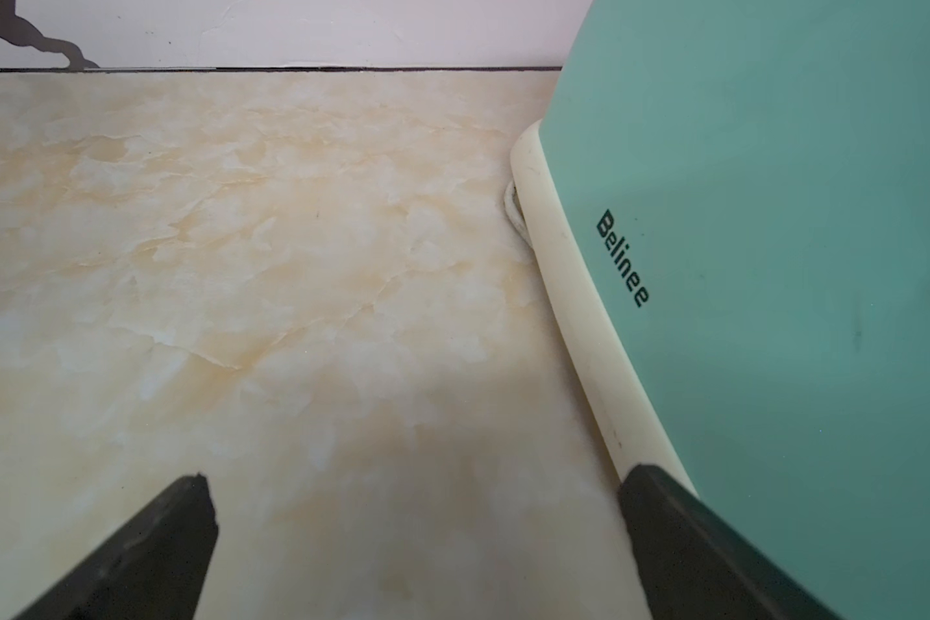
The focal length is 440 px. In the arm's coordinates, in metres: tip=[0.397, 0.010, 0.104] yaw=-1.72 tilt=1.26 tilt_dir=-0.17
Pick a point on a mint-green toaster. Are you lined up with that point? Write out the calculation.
Mint-green toaster: pixel (823, 211)
Spot straight below the gripper: (407, 592)
Gap right in the picture ≈ 0.106 m
Gap up in the picture ≈ 0.057 m
Picture right, in the arm's axes = (cos(yaw), sin(yaw)) = (cos(-1.72), sin(-1.72)) = (-0.149, -0.989)
Picture up, in the arm's axes = (-sin(yaw), cos(yaw)) = (0.989, -0.149)
Move = gap right · picture right + gap up · picture up = 0.106 · (-0.149, -0.989) + 0.057 · (0.989, -0.149) = (0.041, -0.113) m
Target = tip + move = (0.397, 0.010) + (0.041, -0.113) = (0.438, -0.103) m
Length of the move = √(0.041² + (-0.113)²) = 0.120 m
Lined up (within 0.02 m)? 0.120 ≥ 0.02, so no
